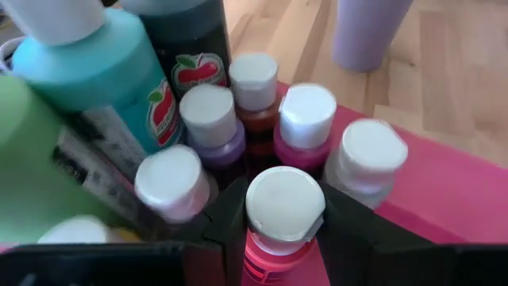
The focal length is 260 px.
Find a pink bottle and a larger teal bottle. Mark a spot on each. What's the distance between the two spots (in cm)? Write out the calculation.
Pink bottle: pixel (302, 142), depth ≈ 12.7 cm
Larger teal bottle: pixel (85, 62), depth ≈ 9.0 cm
Offset in the image plane ≈ 8.8 cm
Depth offset = 12.7 - 9.0 = 3.7 cm
Distance = sqrt(offset in the image plane^2 + depth offset^2) = sqrt(8.8^2 + 3.7^2) = 9.5 cm
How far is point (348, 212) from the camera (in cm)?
7.5
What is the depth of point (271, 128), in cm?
16.0
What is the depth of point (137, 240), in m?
0.115
